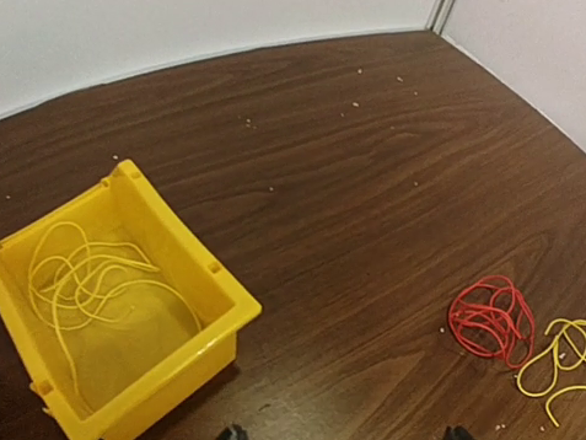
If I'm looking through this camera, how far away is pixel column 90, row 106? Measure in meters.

About 0.415 m from the camera.

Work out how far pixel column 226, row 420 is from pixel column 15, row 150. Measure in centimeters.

It comes to 33.7 cm.

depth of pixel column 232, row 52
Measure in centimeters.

52.3 cm, roughly.

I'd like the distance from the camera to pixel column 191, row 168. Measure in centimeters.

It's about 37.6 cm away.

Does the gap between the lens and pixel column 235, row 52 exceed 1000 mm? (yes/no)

no

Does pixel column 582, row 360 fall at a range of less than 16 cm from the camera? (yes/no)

no

